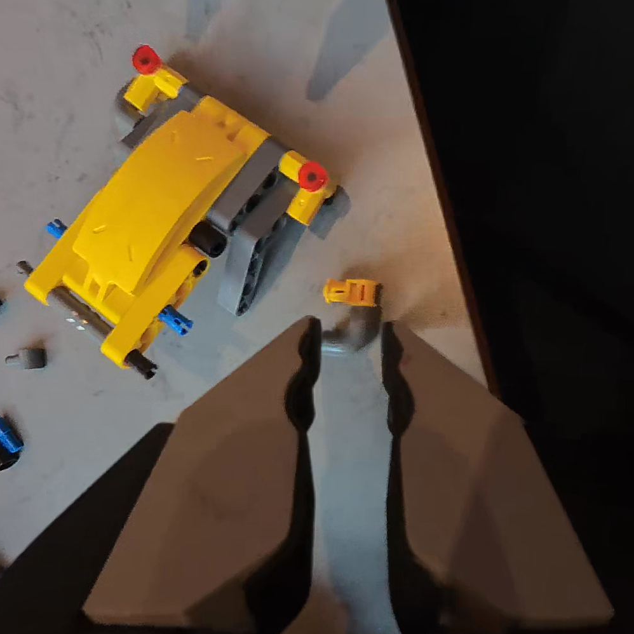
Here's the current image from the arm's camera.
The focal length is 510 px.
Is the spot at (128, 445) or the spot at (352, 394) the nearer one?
the spot at (352, 394)
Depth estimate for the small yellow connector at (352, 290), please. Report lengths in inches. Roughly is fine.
6 inches
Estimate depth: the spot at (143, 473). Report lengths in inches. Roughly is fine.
3 inches
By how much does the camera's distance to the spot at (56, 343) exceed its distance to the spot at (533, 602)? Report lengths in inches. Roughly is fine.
6 inches
